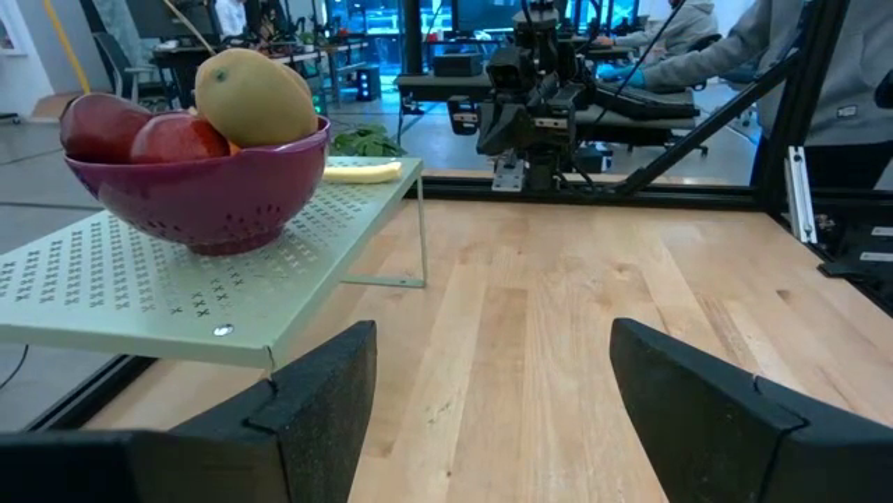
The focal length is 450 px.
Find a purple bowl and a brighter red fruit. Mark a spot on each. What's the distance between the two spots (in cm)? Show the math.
Purple bowl: at (218, 203), depth ≈ 24.0 cm
Brighter red fruit: at (177, 139), depth ≈ 22.8 cm
Offset in the image plane ≈ 3.5 cm
Depth offset = 24.0 − 22.8 = 1.2 cm
Total distance = √(offset in the image plane² + depth offset²) = √(3.5² + 1.2²) = 3.7 cm
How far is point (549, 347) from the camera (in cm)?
43.8
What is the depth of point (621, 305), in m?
0.500
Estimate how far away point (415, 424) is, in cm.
35.7
